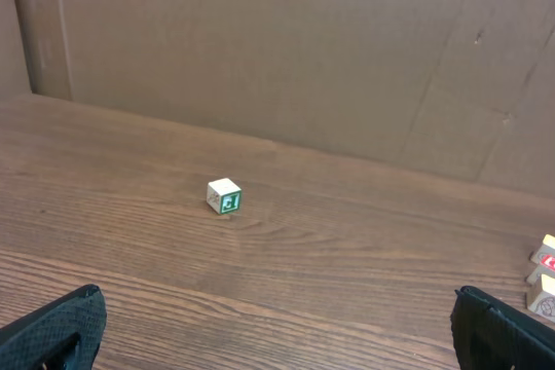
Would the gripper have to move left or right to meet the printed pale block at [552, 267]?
right
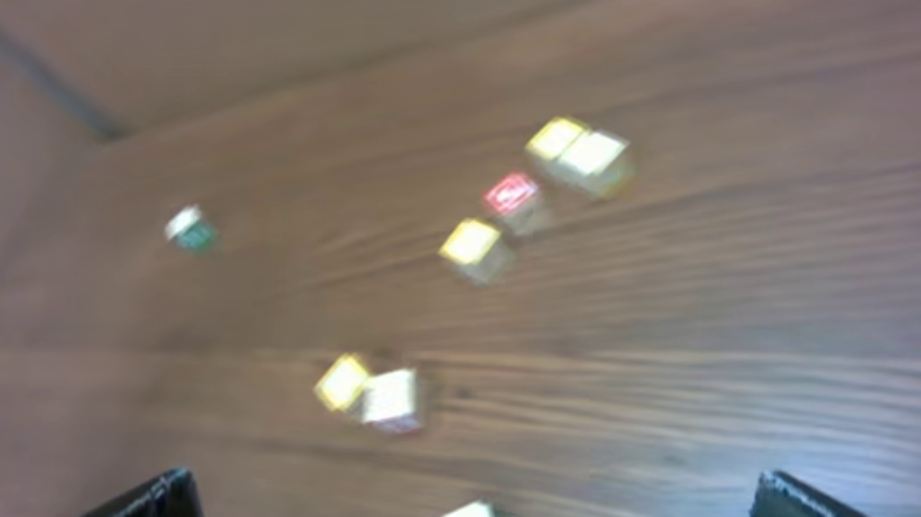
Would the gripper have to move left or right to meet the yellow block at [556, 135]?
right
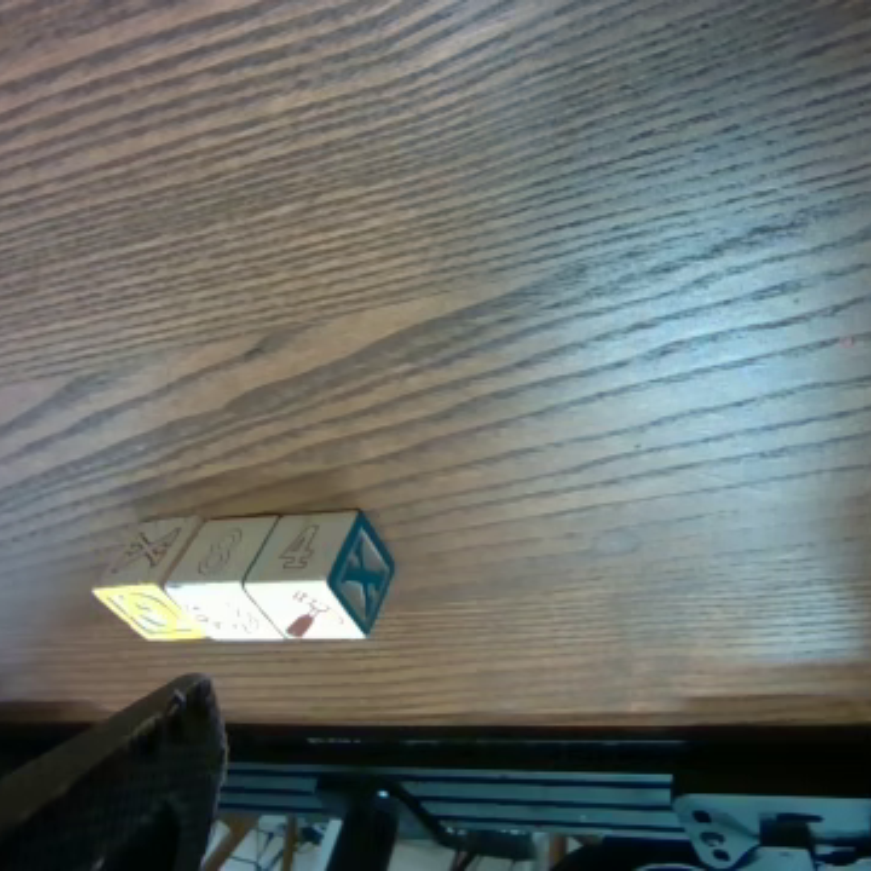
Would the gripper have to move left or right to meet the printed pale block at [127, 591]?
left
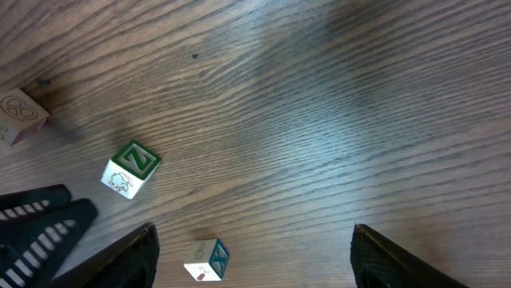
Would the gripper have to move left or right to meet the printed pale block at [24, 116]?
left
